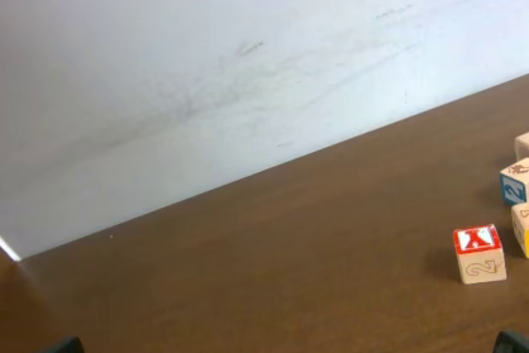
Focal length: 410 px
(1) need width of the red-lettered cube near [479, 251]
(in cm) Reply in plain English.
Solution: Approximately 3.1 cm.
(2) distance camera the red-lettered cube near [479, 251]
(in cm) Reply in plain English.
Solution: Around 29.4 cm.
